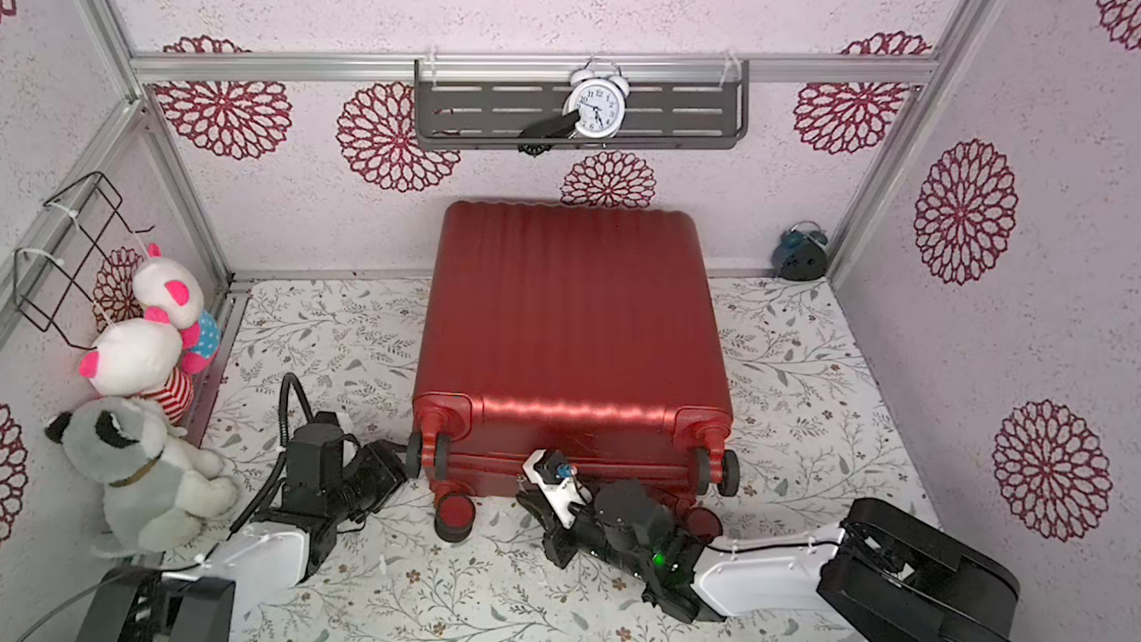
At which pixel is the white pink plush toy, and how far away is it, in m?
(170, 292), 0.935 m
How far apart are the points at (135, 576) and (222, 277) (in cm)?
88.1
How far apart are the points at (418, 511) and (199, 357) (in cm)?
44.7
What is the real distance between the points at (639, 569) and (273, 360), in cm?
71.3
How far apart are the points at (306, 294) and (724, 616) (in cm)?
89.9
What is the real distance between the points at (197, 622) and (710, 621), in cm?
48.6
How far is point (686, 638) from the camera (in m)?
0.83
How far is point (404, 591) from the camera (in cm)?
86.4
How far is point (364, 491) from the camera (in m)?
0.80
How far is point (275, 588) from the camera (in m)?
0.60
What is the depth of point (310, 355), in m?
1.12
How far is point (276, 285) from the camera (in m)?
1.23
